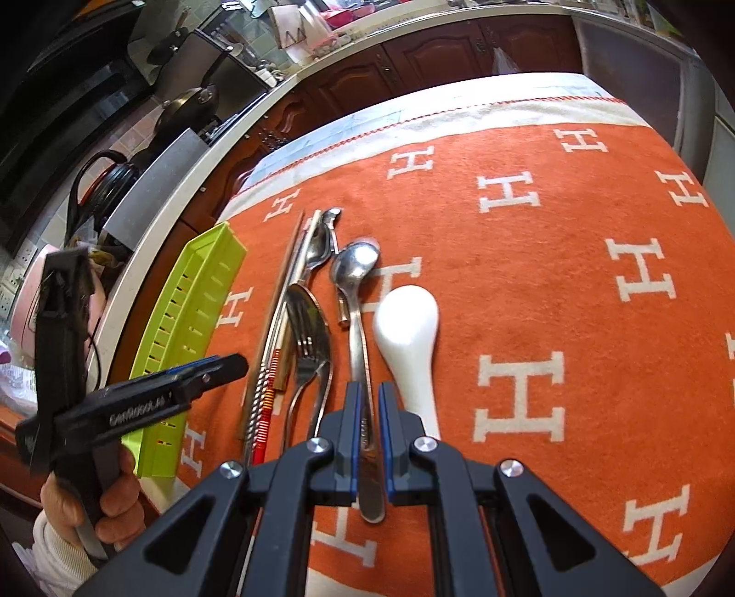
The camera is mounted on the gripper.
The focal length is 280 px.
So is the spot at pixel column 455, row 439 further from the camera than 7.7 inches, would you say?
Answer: Nope.
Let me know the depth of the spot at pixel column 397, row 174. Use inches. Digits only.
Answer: 9.7
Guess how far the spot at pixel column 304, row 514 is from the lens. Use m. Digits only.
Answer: 0.055
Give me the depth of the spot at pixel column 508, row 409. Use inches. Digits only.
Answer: 4.7
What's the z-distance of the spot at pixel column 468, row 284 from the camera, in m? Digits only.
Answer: 0.161
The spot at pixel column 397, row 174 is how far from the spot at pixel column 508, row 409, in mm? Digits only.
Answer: 227
